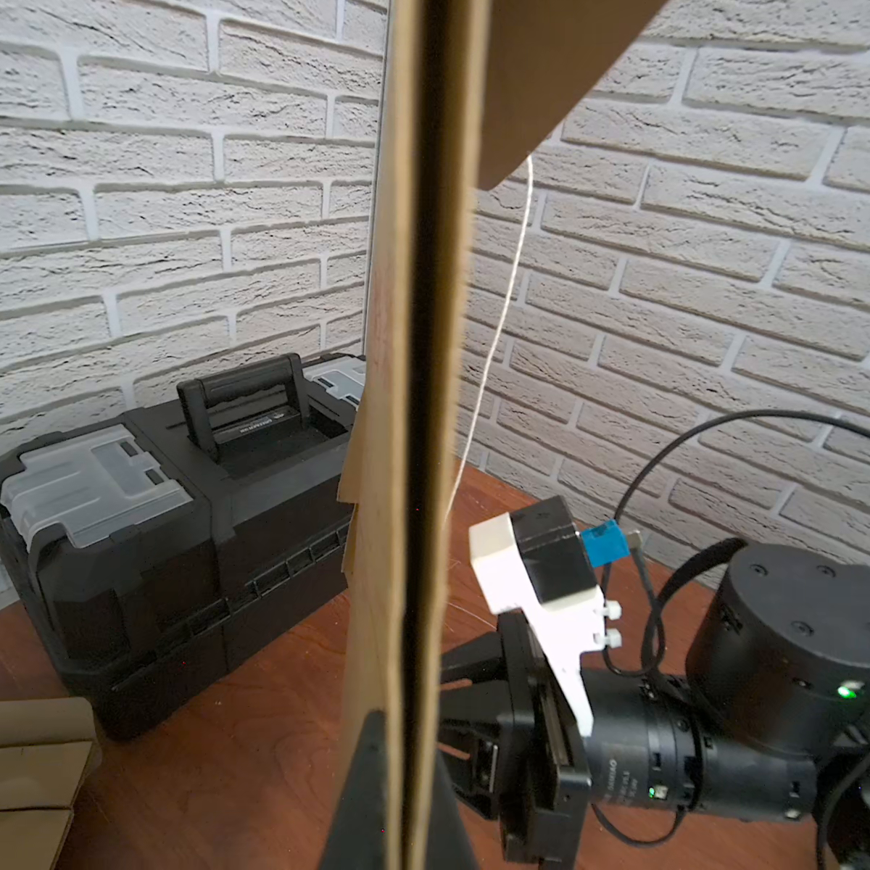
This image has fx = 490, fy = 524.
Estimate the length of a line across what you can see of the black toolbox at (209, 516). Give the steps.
Actual size ≈ 23.2 cm
Opposite edges: (156, 406), (270, 641)
Size in the image = √((270 - 156)² + (641 - 406)²) = 261 px
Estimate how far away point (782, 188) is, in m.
0.486
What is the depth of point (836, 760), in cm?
21.6
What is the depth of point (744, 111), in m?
0.483
